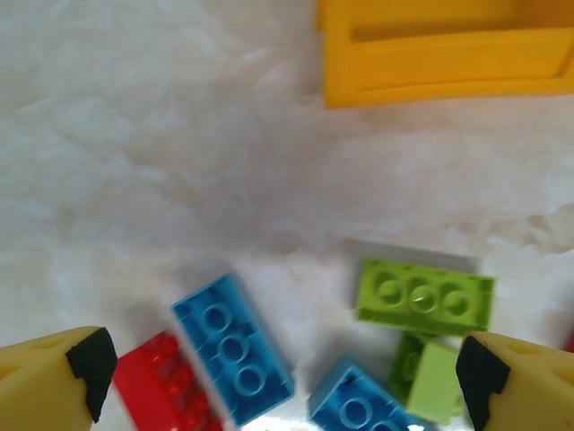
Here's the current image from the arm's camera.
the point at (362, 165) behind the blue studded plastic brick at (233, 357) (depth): 2.5 centimeters
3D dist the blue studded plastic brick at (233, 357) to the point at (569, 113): 21.5 centimeters
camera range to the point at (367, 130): 19.0 centimeters
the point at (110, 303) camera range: 18.9 centimeters
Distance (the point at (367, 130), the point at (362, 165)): 1.9 centimeters
